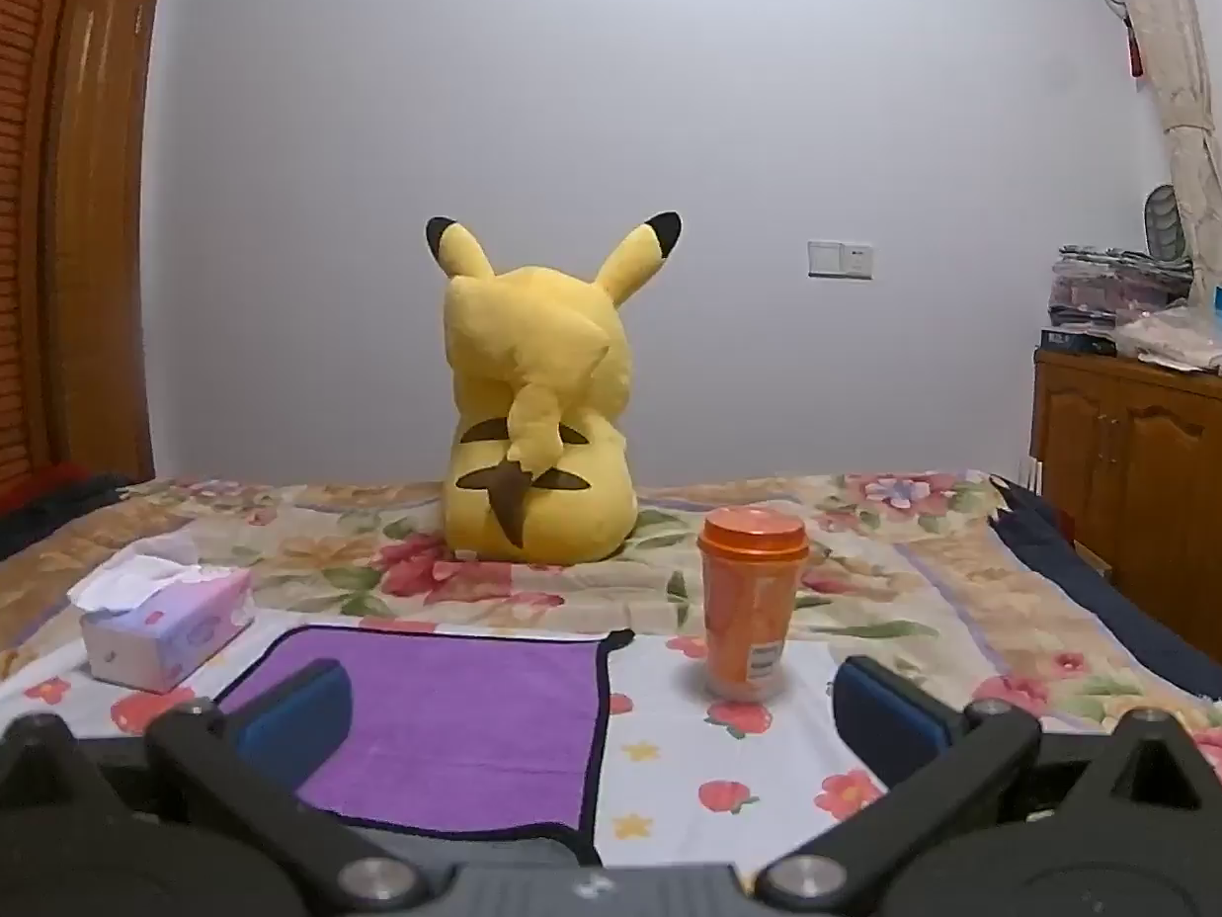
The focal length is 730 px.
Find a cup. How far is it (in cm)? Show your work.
Location: (745, 600)
Endpoints: (702, 605), (795, 605)
Apparent size = 795 - 702 = 93 px
True size: about 6.9 cm
Distance = focal length * true size / apparent size = 730 * 6.9 / 93 = 54.2 cm
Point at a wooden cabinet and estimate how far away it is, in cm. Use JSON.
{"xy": [1215, 525], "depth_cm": 102.8}
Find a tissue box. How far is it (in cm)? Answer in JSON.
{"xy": [164, 628], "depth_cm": 50.1}
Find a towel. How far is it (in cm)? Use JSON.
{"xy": [453, 722], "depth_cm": 49.4}
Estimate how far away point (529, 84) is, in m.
1.688
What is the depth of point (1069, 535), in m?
0.981
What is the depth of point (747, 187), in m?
1.728
